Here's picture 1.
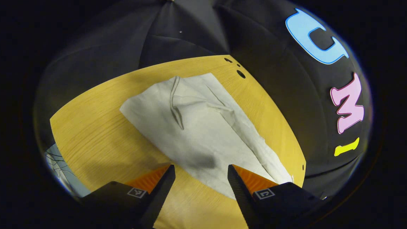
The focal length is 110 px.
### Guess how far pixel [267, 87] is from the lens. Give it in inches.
20.0

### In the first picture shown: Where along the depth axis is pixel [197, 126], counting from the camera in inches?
7.2

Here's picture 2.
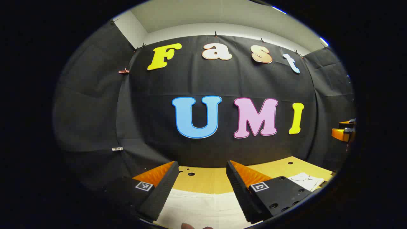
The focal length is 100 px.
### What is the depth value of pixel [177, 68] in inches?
23.1

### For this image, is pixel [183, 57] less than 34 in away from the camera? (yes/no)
Yes

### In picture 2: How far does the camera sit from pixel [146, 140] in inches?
24.4

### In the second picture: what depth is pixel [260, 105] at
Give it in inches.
22.3

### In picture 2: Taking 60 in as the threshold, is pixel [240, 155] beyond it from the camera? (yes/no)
No

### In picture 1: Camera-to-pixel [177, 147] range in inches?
5.9

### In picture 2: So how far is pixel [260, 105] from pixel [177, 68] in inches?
23.6

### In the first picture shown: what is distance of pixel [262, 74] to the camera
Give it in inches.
18.9

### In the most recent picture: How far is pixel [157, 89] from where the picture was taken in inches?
23.5

